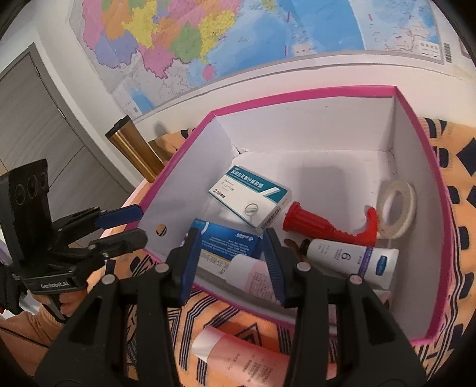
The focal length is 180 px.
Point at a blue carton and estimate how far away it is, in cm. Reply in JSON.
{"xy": [229, 241], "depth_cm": 20.8}
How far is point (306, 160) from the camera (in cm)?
26.4
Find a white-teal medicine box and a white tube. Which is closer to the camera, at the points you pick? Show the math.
White-teal medicine box: at (249, 197), depth ≈ 24.6 cm
White tube: at (351, 257), depth ≈ 12.8 cm
Depths: 12.8 < 24.6
Answer: white tube
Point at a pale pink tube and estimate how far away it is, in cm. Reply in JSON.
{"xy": [249, 276], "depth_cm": 14.3}
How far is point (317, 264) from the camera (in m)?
0.157
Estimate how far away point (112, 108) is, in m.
0.627
